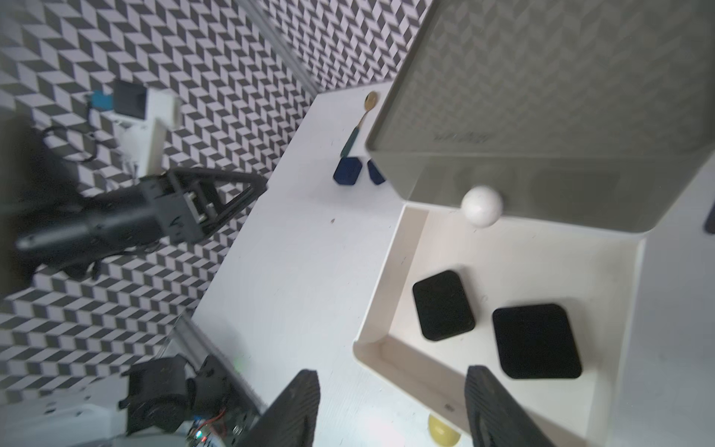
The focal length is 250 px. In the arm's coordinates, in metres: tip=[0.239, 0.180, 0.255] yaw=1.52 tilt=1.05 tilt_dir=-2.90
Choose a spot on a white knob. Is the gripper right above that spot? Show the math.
White knob: at (482, 205)
Spot straight below the gripper: (479, 385)
Gap right in the image ≈ 0.045 m
Gap up in the image ≈ 0.096 m
Image right, in the arm's axes = (cos(yaw), sin(yaw)) = (cos(1.52), sin(1.52)) = (0.051, 0.999)
Image up, in the arm's axes = (-sin(yaw), cos(yaw)) = (-0.999, 0.051)
Move = gap right × image right + gap up × image up = 0.045 × (0.051, 0.999) + 0.096 × (-0.999, 0.051) = (-0.094, 0.050) m
Goal = tip + move = (0.239, 0.180) + (-0.094, 0.050) = (0.145, 0.230) m
Length of the move = √((-0.094)² + 0.050²) = 0.106 m
Lined up (within 0.02 m)? 0.106 ≥ 0.02, so no
